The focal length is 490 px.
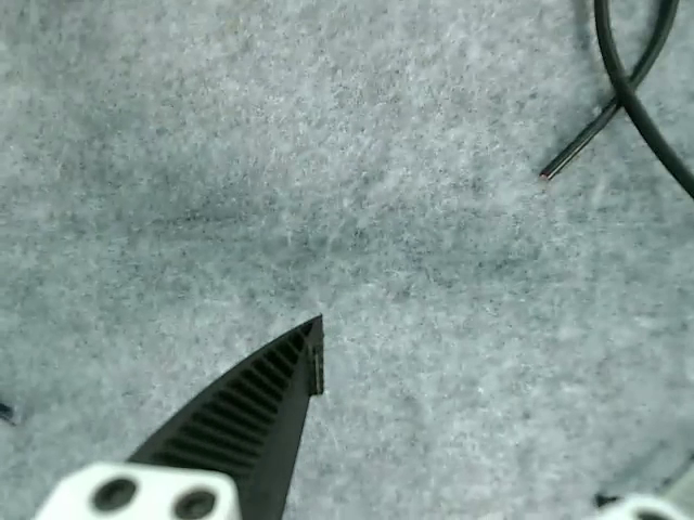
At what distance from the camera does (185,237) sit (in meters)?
0.170

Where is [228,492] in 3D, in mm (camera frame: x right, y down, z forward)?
(-17, 34, 72)

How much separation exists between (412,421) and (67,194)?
0.144m

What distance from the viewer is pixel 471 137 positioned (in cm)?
15.2

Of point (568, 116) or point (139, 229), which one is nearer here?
point (568, 116)

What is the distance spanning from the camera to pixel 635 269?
0.146 m

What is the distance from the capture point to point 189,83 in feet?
0.547

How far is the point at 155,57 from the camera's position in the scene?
0.552 ft

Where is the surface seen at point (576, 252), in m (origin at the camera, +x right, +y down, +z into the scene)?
(0.070, -0.002, 0.149)

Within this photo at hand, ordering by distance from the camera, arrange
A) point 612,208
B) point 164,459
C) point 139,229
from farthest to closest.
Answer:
point 139,229
point 612,208
point 164,459

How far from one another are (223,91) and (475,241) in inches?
3.80

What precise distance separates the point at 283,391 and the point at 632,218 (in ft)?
0.377

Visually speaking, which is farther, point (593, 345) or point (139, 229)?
point (139, 229)

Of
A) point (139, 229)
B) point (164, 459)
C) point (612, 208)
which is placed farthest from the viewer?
point (139, 229)

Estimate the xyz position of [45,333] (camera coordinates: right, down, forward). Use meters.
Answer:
(-0.111, 0.027, 0.181)

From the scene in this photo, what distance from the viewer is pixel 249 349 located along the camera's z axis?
0.552 ft

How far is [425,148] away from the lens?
155 mm

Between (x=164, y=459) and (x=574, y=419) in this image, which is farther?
(x=574, y=419)

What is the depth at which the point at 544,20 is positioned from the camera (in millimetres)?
148

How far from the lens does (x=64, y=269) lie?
7.01 inches

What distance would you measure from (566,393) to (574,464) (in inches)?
0.89

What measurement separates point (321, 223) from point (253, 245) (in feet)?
0.081

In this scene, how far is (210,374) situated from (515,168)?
12.2 centimetres
